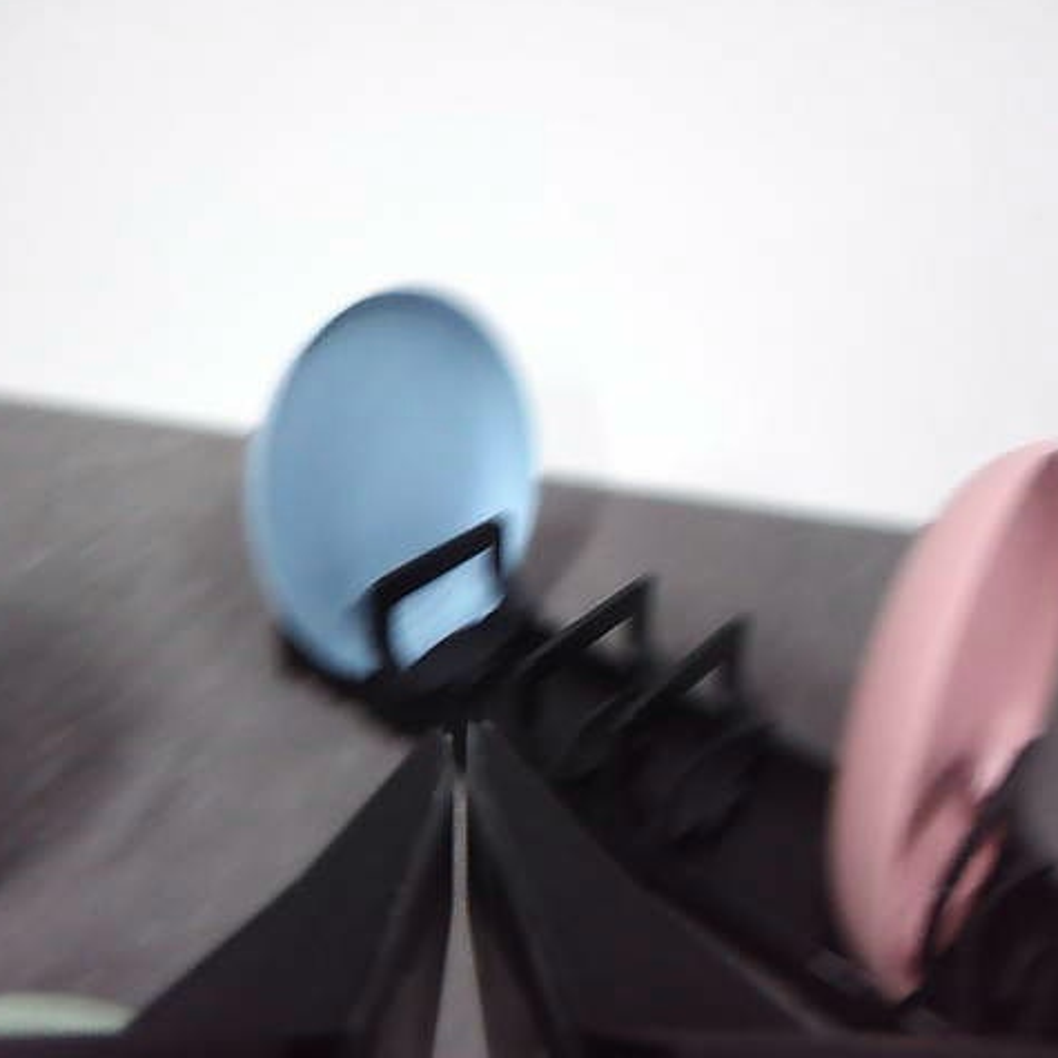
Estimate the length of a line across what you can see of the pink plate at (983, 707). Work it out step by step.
Actual size ≈ 18.0 cm
Edges: (869, 970), (1030, 446)
Size in pixels = √((1030 − 869)² + (970 − 446)²) = 548 px
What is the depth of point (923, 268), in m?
0.638
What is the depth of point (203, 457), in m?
0.803
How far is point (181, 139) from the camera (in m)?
0.754
